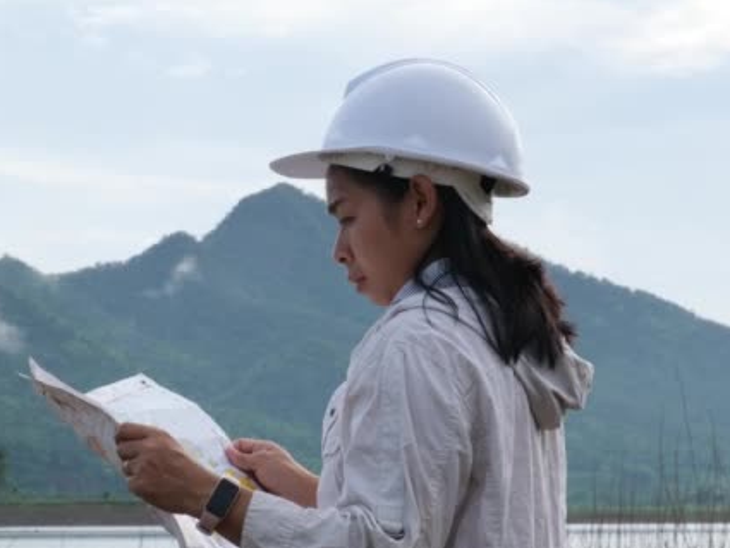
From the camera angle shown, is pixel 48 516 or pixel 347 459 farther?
pixel 48 516

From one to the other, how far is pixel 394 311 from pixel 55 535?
43096mm

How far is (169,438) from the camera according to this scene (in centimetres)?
194

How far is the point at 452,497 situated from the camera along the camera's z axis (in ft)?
6.01

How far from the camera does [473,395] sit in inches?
72.9

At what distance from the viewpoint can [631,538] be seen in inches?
315

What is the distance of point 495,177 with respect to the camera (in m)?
2.10

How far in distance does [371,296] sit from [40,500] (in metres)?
56.6

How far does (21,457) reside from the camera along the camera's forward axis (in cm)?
6363

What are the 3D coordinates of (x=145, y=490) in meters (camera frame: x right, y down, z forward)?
(-0.23, 0.23, 1.92)

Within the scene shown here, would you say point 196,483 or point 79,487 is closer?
point 196,483

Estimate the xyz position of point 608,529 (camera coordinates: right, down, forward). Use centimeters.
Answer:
(101, 105, 747)

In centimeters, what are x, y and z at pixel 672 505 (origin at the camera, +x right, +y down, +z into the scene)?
(120, 91, 709)

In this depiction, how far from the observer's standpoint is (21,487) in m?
62.2

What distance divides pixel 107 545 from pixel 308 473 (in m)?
30.3

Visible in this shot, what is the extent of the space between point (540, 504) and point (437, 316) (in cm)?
26

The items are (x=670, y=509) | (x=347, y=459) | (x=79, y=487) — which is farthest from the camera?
(x=79, y=487)

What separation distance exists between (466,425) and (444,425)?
0.03 metres

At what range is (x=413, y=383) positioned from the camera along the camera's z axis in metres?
1.81

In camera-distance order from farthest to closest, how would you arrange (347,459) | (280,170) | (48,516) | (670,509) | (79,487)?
(79,487) > (48,516) > (670,509) > (280,170) > (347,459)

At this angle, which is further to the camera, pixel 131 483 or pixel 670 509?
pixel 670 509

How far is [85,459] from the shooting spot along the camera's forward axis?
2591 inches

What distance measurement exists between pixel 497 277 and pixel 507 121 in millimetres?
232
